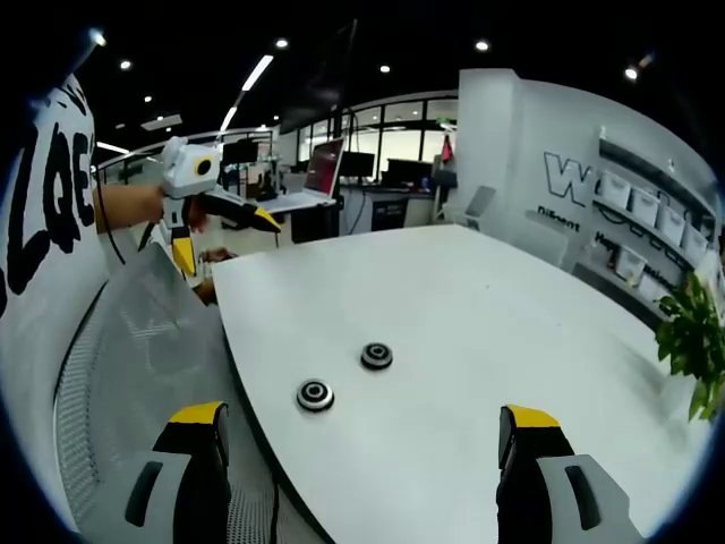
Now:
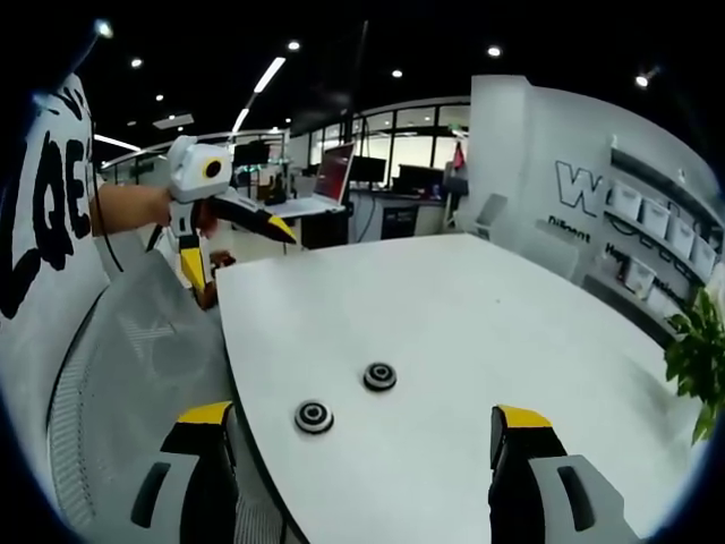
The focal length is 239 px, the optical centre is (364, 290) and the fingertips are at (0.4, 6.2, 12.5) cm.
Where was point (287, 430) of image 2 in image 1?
[289, 407]
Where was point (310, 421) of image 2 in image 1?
[312, 398]
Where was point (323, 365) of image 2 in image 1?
[321, 347]
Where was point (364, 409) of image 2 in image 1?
[363, 388]
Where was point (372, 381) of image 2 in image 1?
[369, 360]
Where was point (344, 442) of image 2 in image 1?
[345, 421]
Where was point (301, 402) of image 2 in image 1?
[303, 381]
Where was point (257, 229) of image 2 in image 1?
[246, 222]
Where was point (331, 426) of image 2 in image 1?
[332, 404]
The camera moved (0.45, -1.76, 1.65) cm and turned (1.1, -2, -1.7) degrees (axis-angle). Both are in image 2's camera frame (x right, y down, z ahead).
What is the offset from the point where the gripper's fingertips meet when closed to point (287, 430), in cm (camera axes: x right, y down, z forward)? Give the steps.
Match in image 1: (289, 407)
Lens distortion: too large to triangulate
Depth by eye ≈ 23.1 cm
Right of the camera ≈ -8.8 cm
Down from the camera ≈ 16.1 cm
From the fingertips = (right, down, depth) - fingertips = (-8.8, 16.1, 23.1) - (0.4, 6.2, 12.5) = (-9.2, 9.9, 10.6) cm
Between the fingers? no
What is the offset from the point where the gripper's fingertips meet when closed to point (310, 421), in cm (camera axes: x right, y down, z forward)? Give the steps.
Match in image 1: (312, 398)
Lens distortion: too large to triangulate
Depth by eye ≈ 23.0 cm
Right of the camera ≈ -5.8 cm
Down from the camera ≈ 14.4 cm
From the fingertips = (right, down, depth) - fingertips = (-5.8, 14.4, 23.0) - (0.4, 6.2, 12.5) = (-6.2, 8.2, 10.5) cm
Between the fingers? no
